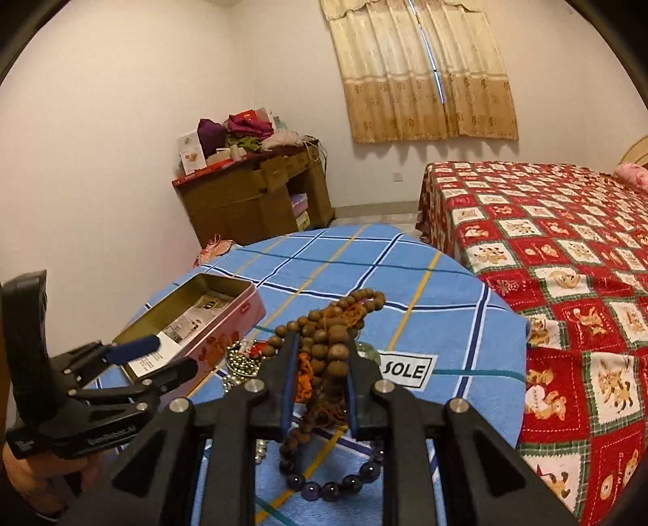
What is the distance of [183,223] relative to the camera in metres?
1.373

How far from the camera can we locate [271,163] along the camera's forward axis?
120.4cm

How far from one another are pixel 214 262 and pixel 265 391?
1.553 feet

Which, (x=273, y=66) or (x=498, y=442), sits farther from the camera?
(x=273, y=66)

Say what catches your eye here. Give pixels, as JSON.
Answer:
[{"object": "dark purple bead bracelet", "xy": [334, 487]}]

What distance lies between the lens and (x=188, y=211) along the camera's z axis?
54.87 inches

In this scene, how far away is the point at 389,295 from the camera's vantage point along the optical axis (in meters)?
0.280

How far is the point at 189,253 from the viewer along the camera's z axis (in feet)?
4.678

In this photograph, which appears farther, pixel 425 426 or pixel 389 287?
pixel 389 287

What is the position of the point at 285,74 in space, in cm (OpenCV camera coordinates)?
(-28.1, -181.0, 167.3)

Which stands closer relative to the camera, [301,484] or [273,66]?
[301,484]

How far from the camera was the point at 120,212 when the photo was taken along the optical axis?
947 millimetres

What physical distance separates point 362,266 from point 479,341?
0.677ft

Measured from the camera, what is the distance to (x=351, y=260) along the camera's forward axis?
14.64 inches

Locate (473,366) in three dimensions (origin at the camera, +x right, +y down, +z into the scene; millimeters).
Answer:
(122, 70, 155)

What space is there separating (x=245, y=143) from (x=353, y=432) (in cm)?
165.7

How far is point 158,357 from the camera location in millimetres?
277

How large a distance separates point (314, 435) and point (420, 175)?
2212 millimetres
